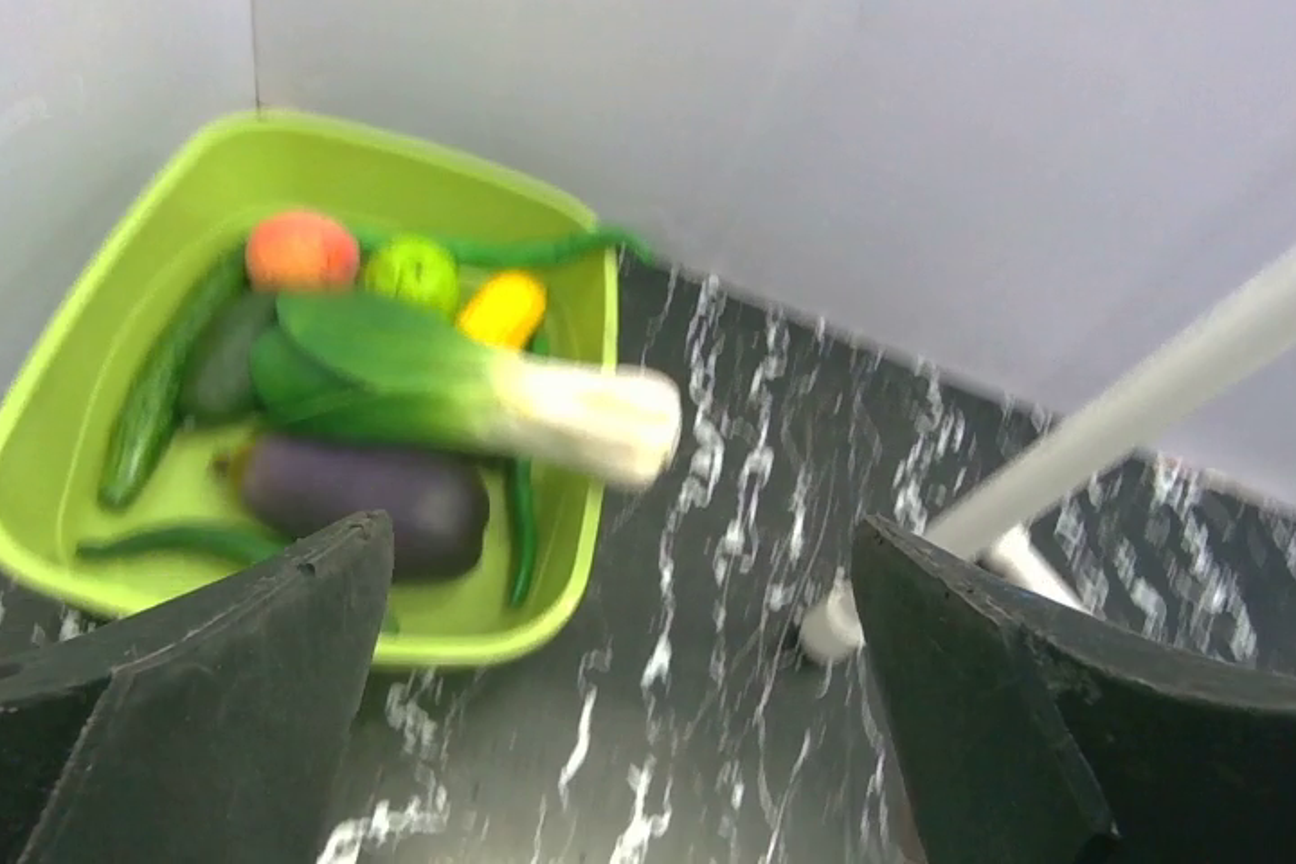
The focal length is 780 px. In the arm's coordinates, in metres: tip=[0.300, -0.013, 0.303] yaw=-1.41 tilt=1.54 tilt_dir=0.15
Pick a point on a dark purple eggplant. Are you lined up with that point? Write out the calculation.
Dark purple eggplant: pixel (303, 481)
Spot straight below the gripper: (429, 834)
Error right in the image ~ -0.093 m
Error up in the image ~ 0.144 m
Image right, in the arm's axes = (cos(yaw), sin(yaw)) = (cos(-1.41), sin(-1.41)) = (0.160, -0.987)
Image up, in the arm's axes = (-sin(yaw), cos(yaw)) = (0.987, 0.160)
Move = error right * image right + error up * image up = -0.093 * (0.160, -0.987) + 0.144 * (0.987, 0.160) = (0.127, 0.115) m
Target = tip + move = (0.300, -0.013) + (0.127, 0.115) = (0.427, 0.102) m
Distance to move = sqrt(0.127**2 + 0.115**2) = 0.171 m
Lined up (within 0.02 m)? 0.171 >= 0.02, so no
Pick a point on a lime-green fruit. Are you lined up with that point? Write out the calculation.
Lime-green fruit: pixel (413, 270)
Spot straight below the gripper: (429, 834)
Error right in the image ~ -0.067 m
Error up in the image ~ 0.309 m
Image right, in the arm's axes = (cos(yaw), sin(yaw)) = (cos(-1.41), sin(-1.41)) = (0.160, -0.987)
Image up, in the arm's axes = (-sin(yaw), cos(yaw)) = (0.987, 0.160)
Move = error right * image right + error up * image up = -0.067 * (0.160, -0.987) + 0.309 * (0.987, 0.160) = (0.294, 0.116) m
Target = tip + move = (0.300, -0.013) + (0.294, 0.116) = (0.594, 0.103) m
Distance to move = sqrt(0.294**2 + 0.116**2) = 0.316 m
Lined up (within 0.02 m)? 0.316 >= 0.02, so no
